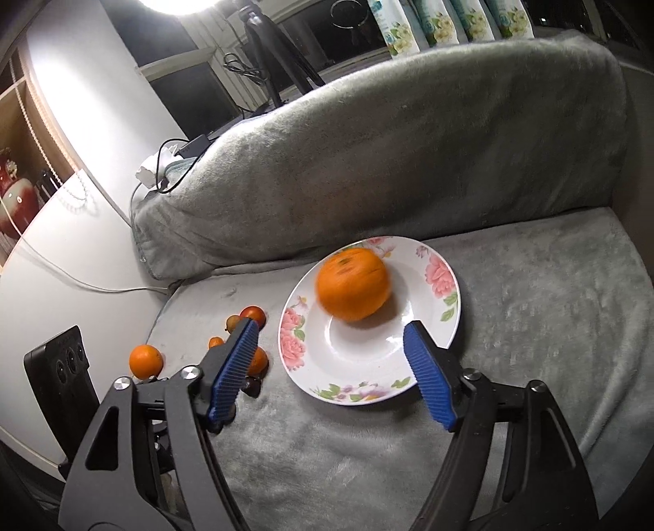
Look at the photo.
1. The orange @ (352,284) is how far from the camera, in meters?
The depth is 0.209 meters.
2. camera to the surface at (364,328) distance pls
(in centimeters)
The surface at (364,328) sits about 23.9 centimeters away.
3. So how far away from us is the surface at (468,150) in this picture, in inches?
Roughly 7.6 inches.
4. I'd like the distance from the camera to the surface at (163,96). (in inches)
Roughly 22.4 inches.
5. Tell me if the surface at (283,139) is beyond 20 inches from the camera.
No.
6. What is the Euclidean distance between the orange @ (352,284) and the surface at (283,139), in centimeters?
~15.4 centimeters
